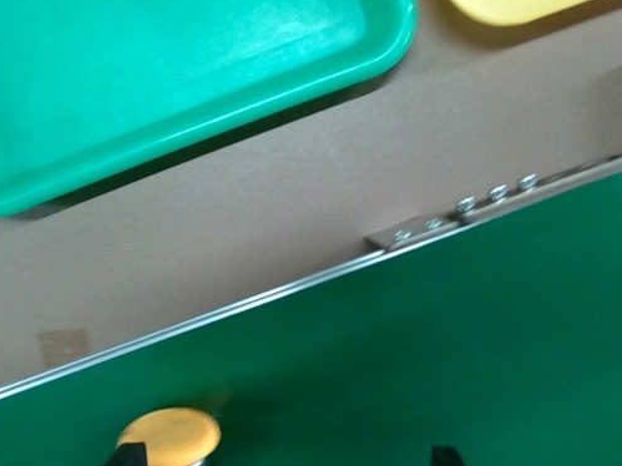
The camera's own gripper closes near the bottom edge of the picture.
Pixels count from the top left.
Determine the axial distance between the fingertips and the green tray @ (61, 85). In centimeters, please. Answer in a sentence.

Along the tool axis, the green tray @ (61, 85) sits beyond the tool tip by 11.0 centimeters.

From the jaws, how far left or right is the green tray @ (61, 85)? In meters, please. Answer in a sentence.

The lateral shift required before the jaws line up with the green tray @ (61, 85) is 0.129 meters to the left.

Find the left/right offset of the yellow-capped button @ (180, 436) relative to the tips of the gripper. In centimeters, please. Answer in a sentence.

The off-center distance of the yellow-capped button @ (180, 436) from the gripper centerline is 4.8 centimeters to the left.

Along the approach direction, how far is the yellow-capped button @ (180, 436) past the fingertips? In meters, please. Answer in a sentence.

Ignoring sideways offset, the yellow-capped button @ (180, 436) is ahead of the fingertips along the tool axis by 0.032 meters.

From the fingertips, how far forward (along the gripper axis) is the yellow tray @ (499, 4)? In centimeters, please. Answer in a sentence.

The axial distance from the jaws to the yellow tray @ (499, 4) is 8.4 centimeters.

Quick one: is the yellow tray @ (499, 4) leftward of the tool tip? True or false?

False.

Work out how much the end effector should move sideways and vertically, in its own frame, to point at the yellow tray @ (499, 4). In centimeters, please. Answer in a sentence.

The in-plane displacement from the gripper axis to the yellow tray @ (499, 4) amounts to 9.4 centimeters to the right and 18.4 centimeters up.

